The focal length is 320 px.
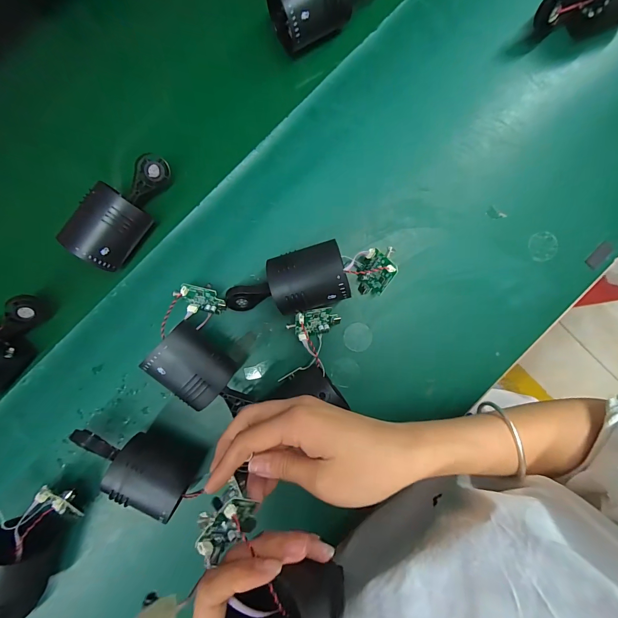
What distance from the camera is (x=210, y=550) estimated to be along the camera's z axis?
19.5 cm

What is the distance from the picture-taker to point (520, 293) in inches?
12.98

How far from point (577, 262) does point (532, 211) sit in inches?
2.74

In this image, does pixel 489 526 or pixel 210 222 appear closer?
pixel 489 526

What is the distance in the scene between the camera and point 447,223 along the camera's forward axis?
1.079 feet

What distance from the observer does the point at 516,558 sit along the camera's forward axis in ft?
0.565

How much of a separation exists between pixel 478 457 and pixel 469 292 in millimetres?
169

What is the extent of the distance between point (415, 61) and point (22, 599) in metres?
0.625

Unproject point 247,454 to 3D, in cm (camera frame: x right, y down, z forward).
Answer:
(-4.1, 9.6, 21.1)

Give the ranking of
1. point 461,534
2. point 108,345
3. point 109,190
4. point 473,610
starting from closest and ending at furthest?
point 473,610 → point 461,534 → point 109,190 → point 108,345

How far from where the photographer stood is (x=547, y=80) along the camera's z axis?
0.339 metres

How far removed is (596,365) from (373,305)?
1.226 m

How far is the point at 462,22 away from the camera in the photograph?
1.093 ft

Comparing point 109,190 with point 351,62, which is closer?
point 109,190

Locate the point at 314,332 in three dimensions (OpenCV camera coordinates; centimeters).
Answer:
(0.5, 2.3, 32.0)

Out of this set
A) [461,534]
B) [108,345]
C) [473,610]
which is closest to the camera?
[473,610]

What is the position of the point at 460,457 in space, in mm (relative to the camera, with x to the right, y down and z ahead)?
(102, 100, 214)

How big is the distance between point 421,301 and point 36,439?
1.364 feet

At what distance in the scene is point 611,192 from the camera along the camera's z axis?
341mm

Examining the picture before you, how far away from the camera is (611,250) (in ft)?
1.080

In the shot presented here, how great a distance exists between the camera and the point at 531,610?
0.155 m

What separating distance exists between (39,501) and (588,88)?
0.693 metres

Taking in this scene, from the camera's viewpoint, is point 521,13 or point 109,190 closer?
point 109,190
